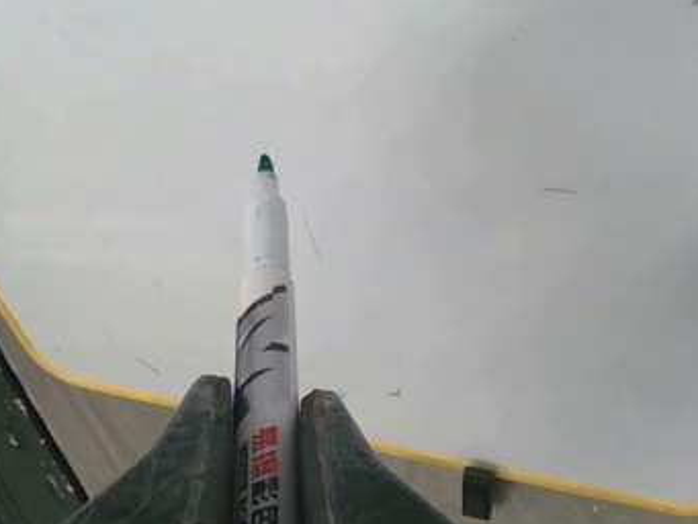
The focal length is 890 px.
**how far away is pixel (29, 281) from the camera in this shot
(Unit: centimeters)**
41.9 centimeters

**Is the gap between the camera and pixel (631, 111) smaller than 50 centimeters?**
Yes

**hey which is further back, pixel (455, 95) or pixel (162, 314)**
Pixel (162, 314)

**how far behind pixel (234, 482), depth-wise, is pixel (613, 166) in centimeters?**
12.3 centimeters

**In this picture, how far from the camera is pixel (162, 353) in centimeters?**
41.7 centimeters

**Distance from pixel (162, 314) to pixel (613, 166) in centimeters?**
21.9 centimeters

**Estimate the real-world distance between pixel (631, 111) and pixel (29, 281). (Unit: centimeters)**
29.8 centimeters

